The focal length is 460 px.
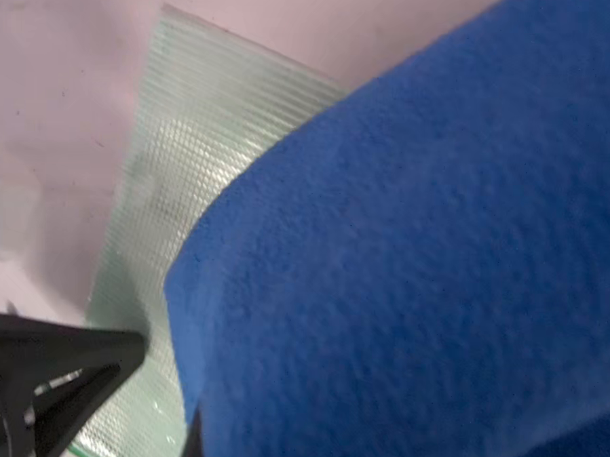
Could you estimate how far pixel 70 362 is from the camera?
8.00 inches

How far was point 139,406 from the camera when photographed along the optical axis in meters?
0.251

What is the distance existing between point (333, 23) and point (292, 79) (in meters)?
0.025

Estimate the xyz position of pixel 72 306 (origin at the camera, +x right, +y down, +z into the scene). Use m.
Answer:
(-0.133, 0.041, 0.251)

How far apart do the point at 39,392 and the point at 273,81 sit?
181 millimetres

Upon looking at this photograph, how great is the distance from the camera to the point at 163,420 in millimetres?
247

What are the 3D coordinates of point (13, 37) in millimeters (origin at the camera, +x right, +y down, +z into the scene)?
(-160, -97, 218)

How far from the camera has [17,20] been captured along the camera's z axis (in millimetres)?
214

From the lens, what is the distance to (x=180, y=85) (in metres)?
0.191

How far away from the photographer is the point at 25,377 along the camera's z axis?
7.30 inches

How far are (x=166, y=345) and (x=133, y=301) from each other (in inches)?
1.06

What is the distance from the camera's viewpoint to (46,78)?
21.7 cm

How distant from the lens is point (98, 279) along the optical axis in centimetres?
23.8

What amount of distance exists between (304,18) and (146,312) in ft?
0.506

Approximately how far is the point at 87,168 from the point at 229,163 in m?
0.085

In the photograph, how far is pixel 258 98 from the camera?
0.595ft

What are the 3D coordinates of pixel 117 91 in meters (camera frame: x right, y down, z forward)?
(-0.091, -0.062, 0.203)
